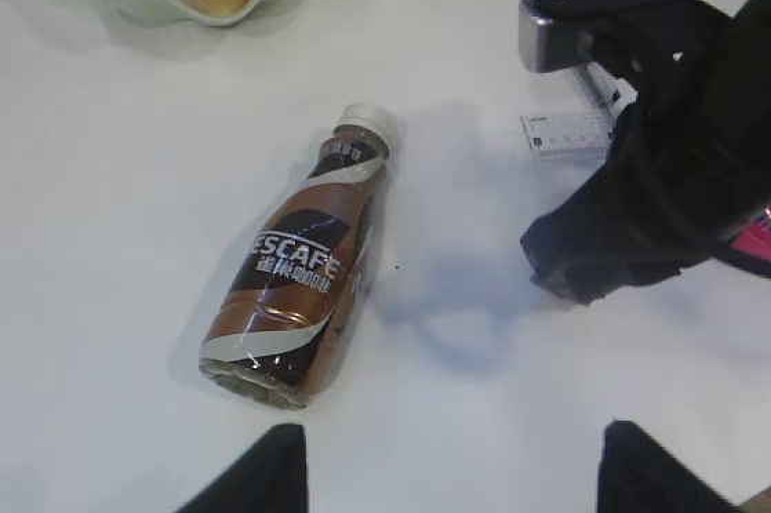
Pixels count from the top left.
Prompt: How wide should I open the fingers to get around the coffee at (298, 280), in millimeters?
Response: 53

Prompt: Can u tell how long the coffee at (298, 280) is
Answer in millimeters.
Response: 163

Prompt: What's the depth of the coffee at (298, 280) in this frame, in millimeters?
Response: 310

